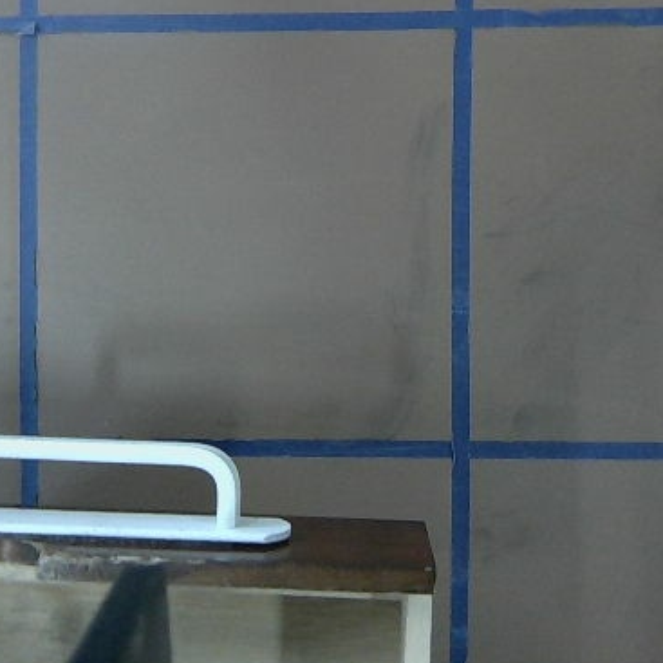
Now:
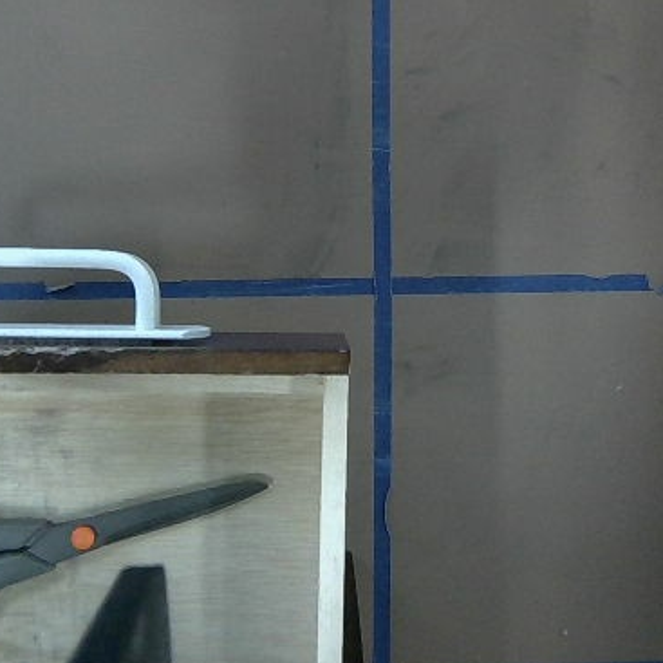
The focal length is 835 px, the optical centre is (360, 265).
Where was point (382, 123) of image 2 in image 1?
[461, 286]
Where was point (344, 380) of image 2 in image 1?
[426, 597]
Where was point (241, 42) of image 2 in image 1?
[322, 205]
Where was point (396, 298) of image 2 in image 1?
[475, 463]
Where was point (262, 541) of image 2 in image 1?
out of view
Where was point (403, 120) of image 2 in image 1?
[483, 282]
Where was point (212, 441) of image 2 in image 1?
[287, 634]
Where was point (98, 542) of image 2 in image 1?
out of view
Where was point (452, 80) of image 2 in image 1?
[533, 243]
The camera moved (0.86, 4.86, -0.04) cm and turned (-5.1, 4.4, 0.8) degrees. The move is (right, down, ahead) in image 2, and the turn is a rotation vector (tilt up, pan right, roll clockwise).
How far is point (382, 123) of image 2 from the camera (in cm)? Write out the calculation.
Match in image 1: (461, 286)
Lens distortion: small
With the camera's turn undone = (461, 286) rotated by (5.1, -4.4, -0.8) degrees = (396, 211)
Disparity in y = 211 - 123 = 88 px
Pixels from centre = 211 - 265 = -54 px
Depth = (focal length * move down - pixels from centre * move ahead) / disparity = (835 * 4.86 - (-54) * (-0.04)) / 88 = (4058.1 - 2.16) / 88 = 4055.94 / 88 = 46.1 cm
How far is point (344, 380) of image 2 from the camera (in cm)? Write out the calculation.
Match in image 1: (426, 597)
Lens distortion: small
With the camera's turn undone = (426, 597) rotated by (5.1, -4.4, -0.8) degrees = (365, 512)
Disparity in y = 512 - 380 = 132 px
Pixels from centre = 512 - 265 = 247 px
Depth = (focal length * move down - pixels from centre * move ahead) / disparity = (835 * 4.86 - 247 * (-0.04)) / 132 = (4058.1 - (-9.88)) / 132 = 4067.98 / 132 = 30.8 cm
